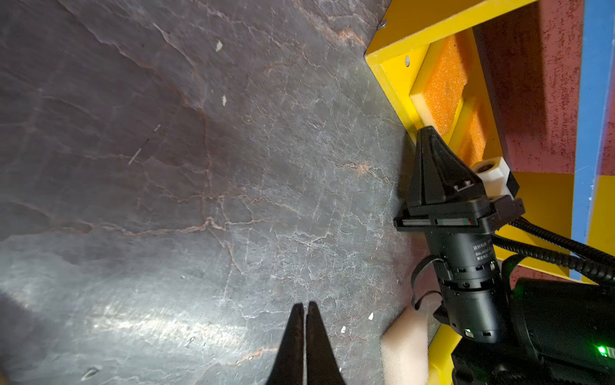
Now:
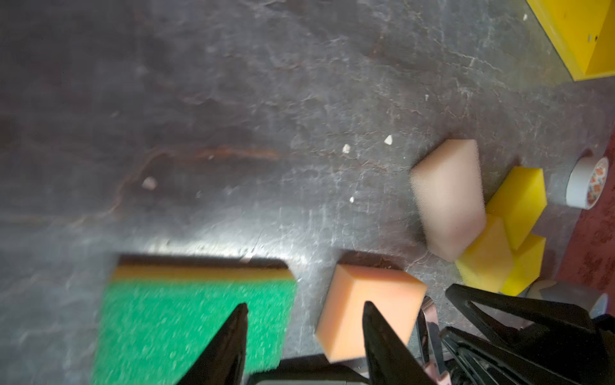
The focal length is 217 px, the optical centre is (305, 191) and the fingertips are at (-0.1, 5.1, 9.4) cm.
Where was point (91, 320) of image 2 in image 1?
out of view
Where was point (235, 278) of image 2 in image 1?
out of view
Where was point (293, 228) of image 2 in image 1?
out of view
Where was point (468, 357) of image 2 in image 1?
out of view
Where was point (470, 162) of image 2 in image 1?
[425, 328]
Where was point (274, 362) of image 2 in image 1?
out of view
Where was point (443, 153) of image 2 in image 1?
[408, 320]
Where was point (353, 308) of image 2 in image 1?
out of view
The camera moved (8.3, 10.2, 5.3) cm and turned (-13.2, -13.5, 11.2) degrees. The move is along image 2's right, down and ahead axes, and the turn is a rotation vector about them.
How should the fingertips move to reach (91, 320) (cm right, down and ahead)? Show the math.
Match in image 1: out of view, so can't triangulate
Depth ≈ 13.1 cm
Right of the camera ≈ -13.0 cm
Down from the camera ≈ 7.3 cm
From the fingertips = (right, down, depth) - fingertips = (-13.0, 7.3, 13.1) - (-0.1, 5.1, 9.4) = (-12.9, 2.2, 3.7) cm
Is that point where the fingertips would close? no
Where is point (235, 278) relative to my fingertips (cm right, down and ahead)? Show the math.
Match in image 1: out of view, so can't triangulate
Depth ≈ 15.1 cm
Right of the camera ≈ -4.9 cm
Down from the camera ≈ 5.7 cm
From the fingertips = (right, down, depth) - fingertips = (-4.9, 5.7, 15.1) - (-0.1, 5.1, 9.4) = (-4.8, 0.6, 5.7) cm
Is that point where the fingertips would close? no
